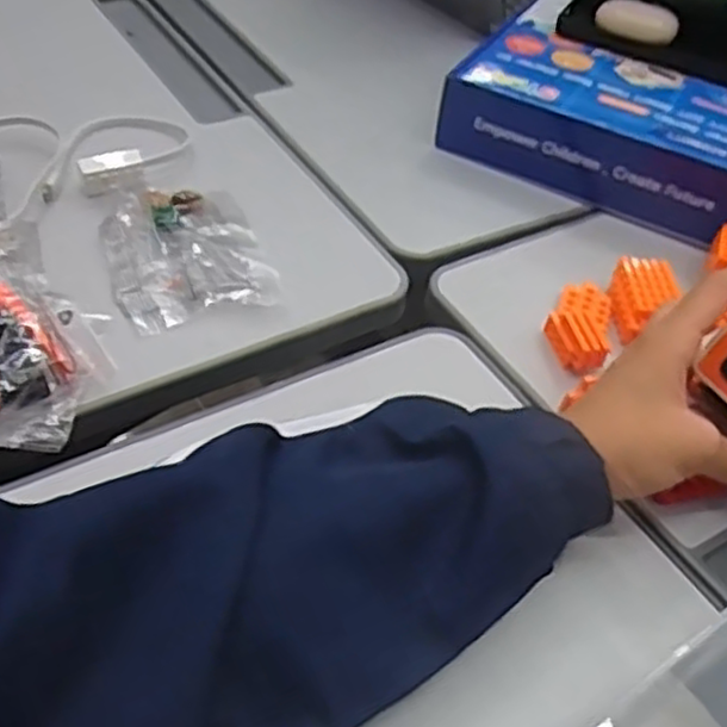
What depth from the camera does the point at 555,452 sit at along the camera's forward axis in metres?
0.36

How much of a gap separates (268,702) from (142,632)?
0.05 meters

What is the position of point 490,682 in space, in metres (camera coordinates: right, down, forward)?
(0.053, 0.133, 0.346)

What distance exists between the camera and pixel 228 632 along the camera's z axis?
28.8cm

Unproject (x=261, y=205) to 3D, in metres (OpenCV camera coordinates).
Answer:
(-0.067, -0.103, 0.543)

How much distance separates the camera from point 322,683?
301 millimetres

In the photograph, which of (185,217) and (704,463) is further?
(185,217)

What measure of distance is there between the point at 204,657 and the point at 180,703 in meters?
0.02

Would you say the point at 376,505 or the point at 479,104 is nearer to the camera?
the point at 376,505

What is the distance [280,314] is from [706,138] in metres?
0.31

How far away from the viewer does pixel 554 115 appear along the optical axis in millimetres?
569

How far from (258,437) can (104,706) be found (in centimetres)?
13.7

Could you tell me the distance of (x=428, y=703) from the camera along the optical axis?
339mm

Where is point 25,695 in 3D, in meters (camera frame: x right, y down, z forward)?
(-0.104, 0.103, 0.252)

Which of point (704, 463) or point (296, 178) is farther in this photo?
point (296, 178)

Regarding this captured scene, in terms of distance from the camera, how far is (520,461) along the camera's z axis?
0.35 metres

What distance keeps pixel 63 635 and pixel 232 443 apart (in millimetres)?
118

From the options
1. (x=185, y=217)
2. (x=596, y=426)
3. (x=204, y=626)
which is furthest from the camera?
(x=185, y=217)

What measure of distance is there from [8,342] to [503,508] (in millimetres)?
254

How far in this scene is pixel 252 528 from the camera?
31.0cm

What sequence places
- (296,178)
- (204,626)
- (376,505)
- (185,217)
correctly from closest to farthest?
1. (204,626)
2. (376,505)
3. (185,217)
4. (296,178)

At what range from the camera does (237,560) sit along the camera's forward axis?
29.9 centimetres

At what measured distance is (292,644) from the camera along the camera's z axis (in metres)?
0.30
